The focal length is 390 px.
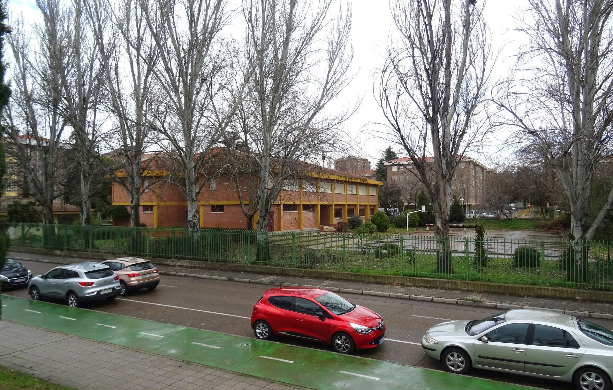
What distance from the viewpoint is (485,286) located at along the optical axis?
575 inches

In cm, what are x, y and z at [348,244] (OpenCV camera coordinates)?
(189, 219, 1753)

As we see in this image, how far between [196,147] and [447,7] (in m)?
14.0

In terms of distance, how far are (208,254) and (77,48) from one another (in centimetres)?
1722

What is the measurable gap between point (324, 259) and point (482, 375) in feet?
36.3

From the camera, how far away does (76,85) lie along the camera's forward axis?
1035 inches

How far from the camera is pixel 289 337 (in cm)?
973

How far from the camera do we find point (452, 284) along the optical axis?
49.8 ft

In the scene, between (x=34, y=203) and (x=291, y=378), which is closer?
(x=291, y=378)

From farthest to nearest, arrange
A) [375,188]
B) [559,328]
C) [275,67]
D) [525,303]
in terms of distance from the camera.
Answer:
[375,188], [275,67], [525,303], [559,328]

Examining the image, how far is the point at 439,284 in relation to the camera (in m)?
15.4

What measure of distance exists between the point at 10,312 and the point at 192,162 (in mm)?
11325

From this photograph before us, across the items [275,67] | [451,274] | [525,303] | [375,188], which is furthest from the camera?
[375,188]

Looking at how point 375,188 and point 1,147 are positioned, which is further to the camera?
point 375,188

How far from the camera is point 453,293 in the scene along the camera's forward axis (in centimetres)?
1445

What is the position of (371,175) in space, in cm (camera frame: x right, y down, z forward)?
(1245, -380, 7462)

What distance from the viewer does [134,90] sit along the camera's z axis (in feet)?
83.3

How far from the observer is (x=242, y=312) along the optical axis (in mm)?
12266

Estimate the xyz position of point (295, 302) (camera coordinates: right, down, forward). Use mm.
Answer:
(-262, 2565, 9320)

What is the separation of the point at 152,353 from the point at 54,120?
26.9m

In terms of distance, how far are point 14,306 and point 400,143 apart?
49.9ft

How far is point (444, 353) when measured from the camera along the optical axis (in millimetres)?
7648

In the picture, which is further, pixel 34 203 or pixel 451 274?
pixel 34 203
